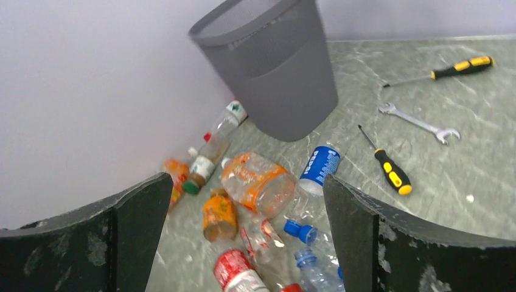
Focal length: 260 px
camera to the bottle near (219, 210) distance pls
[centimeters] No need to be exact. 51 centimeters.
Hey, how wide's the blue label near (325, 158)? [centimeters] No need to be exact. 5 centimeters.
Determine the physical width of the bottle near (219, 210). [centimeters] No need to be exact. 6 centimeters.
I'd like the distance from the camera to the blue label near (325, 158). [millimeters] 485 millimeters.
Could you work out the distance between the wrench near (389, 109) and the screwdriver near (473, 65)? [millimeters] 175 millimeters.
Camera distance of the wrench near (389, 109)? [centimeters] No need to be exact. 57 centimeters.
